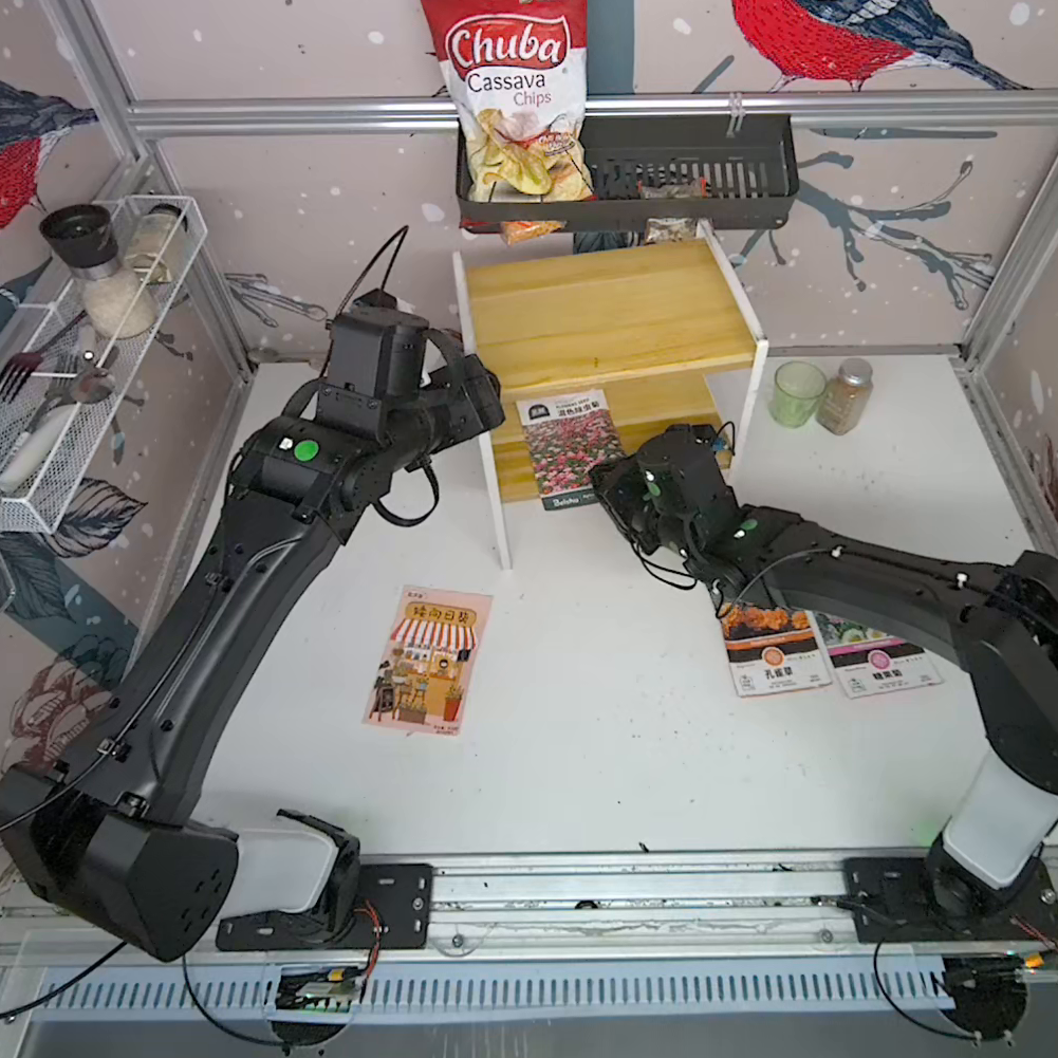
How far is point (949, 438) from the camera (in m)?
1.126
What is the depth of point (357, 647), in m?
0.923
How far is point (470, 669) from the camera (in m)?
0.904
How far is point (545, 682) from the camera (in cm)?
89.8
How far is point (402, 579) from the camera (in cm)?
99.4
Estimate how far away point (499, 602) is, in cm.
96.5
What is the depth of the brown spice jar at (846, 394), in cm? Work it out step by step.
Physical span ~ 11.4 cm
Endpoints: (828, 430), (864, 359)
Apparent span = sqrt((864 - 828)**2 + (430 - 359)**2) = 80 px
Focal length ~ 770 px
Distance from the camera = focal length * physical span / apparent span = 770 * 11.4 / 80 = 109.7 cm
